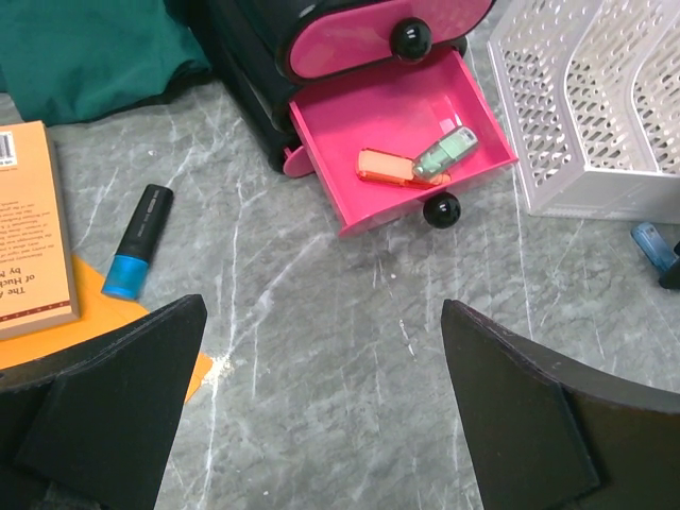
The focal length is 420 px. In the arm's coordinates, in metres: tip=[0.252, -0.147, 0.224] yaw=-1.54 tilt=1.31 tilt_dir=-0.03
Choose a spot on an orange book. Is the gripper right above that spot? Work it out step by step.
Orange book: pixel (38, 300)
Spot straight below the gripper: (275, 383)
Error right in the image ≈ -0.182 m
Error up in the image ≈ 0.050 m
Image right, in the arm's axes = (cos(yaw), sin(yaw)) = (cos(-1.54), sin(-1.54)) = (0.031, -1.000)
Image up, in the arm's axes = (-sin(yaw), cos(yaw)) = (1.000, 0.031)
Move = error right × image right + error up × image up = -0.182 × (0.031, -1.000) + 0.050 × (1.000, 0.031) = (0.044, 0.184) m
Target = tip + move = (0.252, -0.147) + (0.044, 0.184) = (0.296, 0.037) m
Distance to move = √(0.044² + 0.184²) = 0.189 m
Lined up (within 0.02 m)? 0.189 ≥ 0.02, so no
